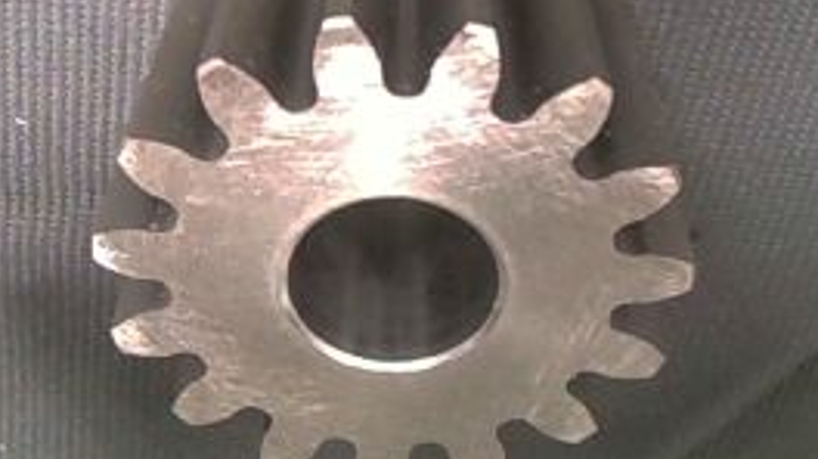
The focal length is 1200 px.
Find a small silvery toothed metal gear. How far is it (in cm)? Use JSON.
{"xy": [395, 187], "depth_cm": 7.7}
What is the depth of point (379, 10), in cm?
7.7
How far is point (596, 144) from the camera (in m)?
0.08
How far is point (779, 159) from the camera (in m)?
0.11
